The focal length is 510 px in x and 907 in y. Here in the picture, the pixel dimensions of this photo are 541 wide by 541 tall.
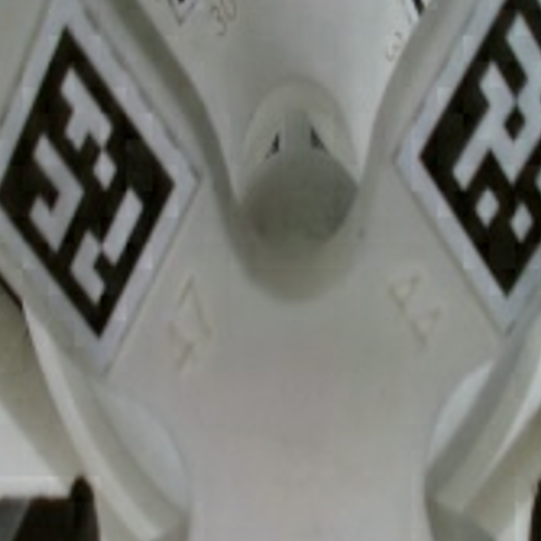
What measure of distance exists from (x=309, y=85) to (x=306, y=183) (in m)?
0.074

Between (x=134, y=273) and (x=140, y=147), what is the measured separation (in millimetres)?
12

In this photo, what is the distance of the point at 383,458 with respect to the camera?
0.290ft

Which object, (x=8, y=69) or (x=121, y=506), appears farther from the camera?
(x=121, y=506)

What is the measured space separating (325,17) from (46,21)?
0.392ft

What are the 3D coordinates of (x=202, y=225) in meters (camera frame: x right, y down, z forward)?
(-0.011, -0.004, 0.081)

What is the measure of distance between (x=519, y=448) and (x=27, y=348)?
0.629 feet

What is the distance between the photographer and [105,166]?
80 millimetres

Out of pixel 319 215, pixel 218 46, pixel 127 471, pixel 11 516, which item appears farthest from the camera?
pixel 127 471

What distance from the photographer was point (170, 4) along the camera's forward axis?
18.0 centimetres

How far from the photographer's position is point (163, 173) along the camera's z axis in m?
0.080

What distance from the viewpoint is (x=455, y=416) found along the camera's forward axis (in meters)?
0.208

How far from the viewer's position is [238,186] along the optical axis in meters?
0.190

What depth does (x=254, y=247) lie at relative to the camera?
0.285 ft

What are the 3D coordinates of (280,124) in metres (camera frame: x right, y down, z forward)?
(0.003, -0.027, 0.169)

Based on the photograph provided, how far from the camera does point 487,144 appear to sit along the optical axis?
77mm

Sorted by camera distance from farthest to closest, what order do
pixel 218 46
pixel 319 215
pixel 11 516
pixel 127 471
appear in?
pixel 127 471, pixel 218 46, pixel 319 215, pixel 11 516

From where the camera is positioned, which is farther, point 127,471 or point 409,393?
point 127,471

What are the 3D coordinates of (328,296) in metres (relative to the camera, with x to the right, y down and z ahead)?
(0.010, 0.002, 0.083)

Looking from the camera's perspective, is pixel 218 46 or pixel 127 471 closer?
pixel 218 46

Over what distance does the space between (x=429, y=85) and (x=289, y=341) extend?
0.104 ft

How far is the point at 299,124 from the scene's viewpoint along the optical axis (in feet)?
0.530

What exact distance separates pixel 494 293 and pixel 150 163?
0.056m
